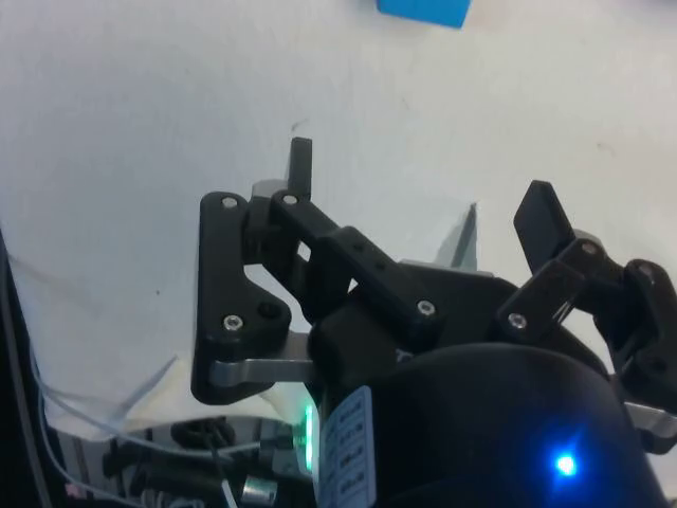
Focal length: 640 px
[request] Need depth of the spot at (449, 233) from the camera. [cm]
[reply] roughly 54.1 centimeters
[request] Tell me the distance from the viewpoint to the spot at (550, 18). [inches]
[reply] roughly 16.6 inches
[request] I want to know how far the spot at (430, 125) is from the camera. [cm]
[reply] roughly 47.3 centimeters
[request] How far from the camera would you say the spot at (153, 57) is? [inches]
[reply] roughly 17.2 inches
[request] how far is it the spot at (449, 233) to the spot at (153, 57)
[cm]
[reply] roughly 26.6 centimeters
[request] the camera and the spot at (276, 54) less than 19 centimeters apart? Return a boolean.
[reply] false
